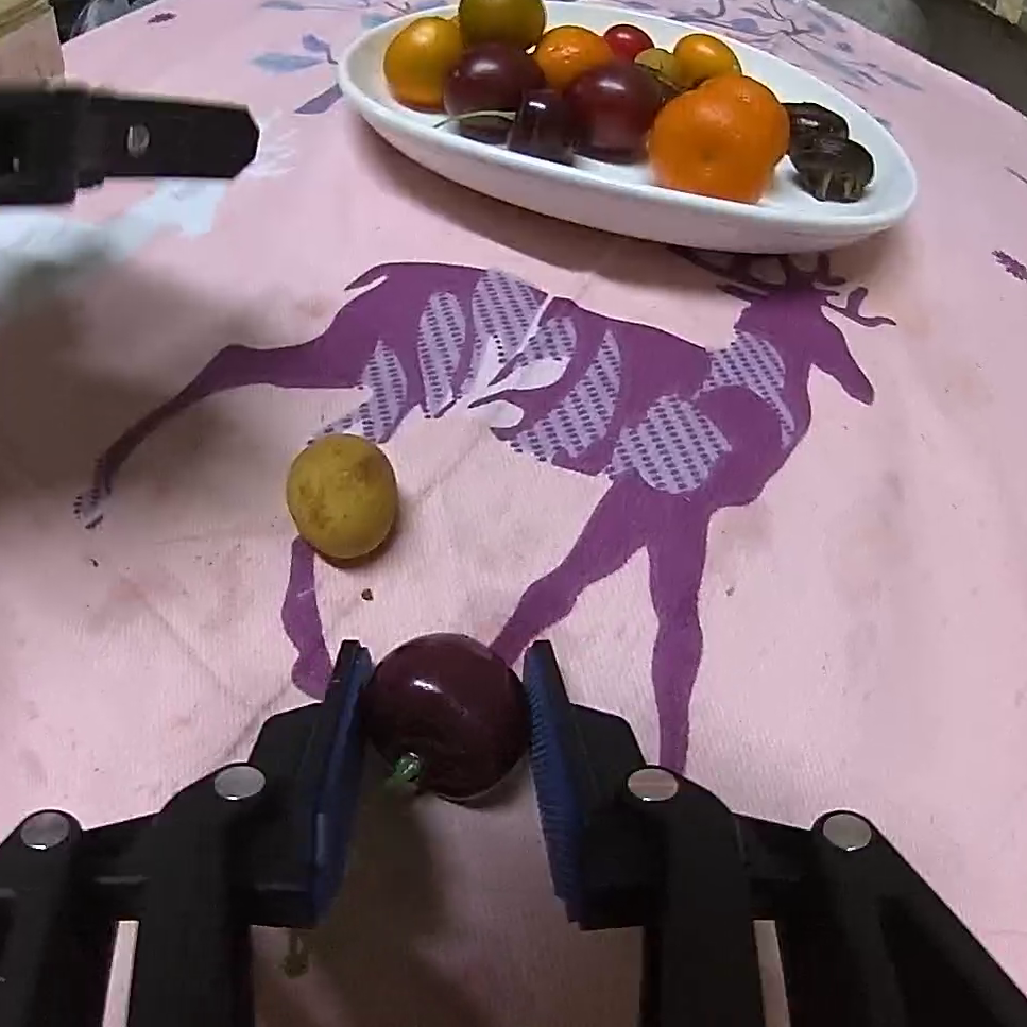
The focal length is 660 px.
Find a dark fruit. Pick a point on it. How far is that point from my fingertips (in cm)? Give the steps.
Where the fingertips would meet: pixel (453, 676), depth ≈ 12.9 cm
Dark fruit: pixel (441, 704), depth ≈ 10.4 cm
Forward = object depth − fingertip depth = 10.4 − 12.9 = -2.5 cm
Right of the fingertips ≈ -0.2 cm
Down from the fingertips ≈ -0.2 cm
Straight-line distance = √(forward² + right² + down²) = √((-2.5)² + (-0.2)² + (-0.2)²) = 2.5 cm
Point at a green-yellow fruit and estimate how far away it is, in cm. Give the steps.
Pixel: (340, 489)
Opposite edges: (341, 434), (341, 561)
Apparent size = 561 − 434 = 127 px
Actual size ≈ 2.6 cm
Distance from the camera = focal length × actual size / apparent size = 660 × 2.6 / 127 = 13.5 cm
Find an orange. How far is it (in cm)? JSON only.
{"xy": [723, 134], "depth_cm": 17.7}
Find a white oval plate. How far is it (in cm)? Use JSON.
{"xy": [612, 197], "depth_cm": 16.7}
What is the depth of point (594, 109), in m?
0.210
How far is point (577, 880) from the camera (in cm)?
6.5
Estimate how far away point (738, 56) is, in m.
0.284
